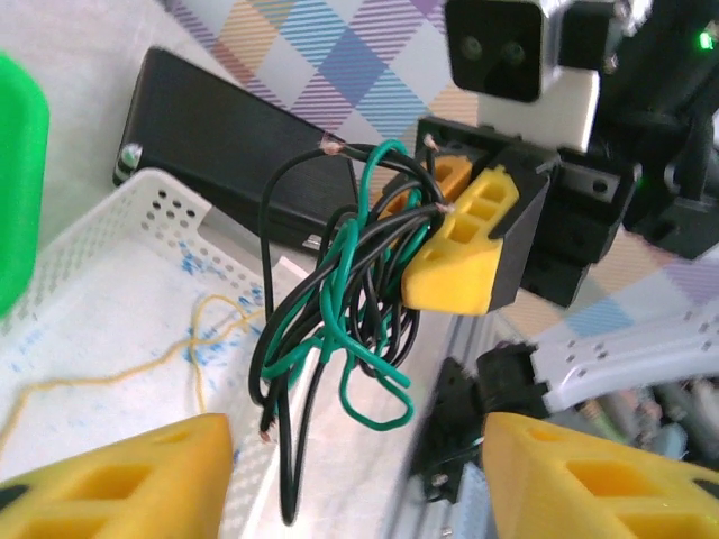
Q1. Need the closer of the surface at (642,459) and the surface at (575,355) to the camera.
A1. surface at (642,459)

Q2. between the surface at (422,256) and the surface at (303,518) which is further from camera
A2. surface at (303,518)

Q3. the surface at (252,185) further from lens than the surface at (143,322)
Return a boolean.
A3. true

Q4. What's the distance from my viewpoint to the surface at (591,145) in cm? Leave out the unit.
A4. 23.0

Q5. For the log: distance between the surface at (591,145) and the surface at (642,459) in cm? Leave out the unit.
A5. 20.3

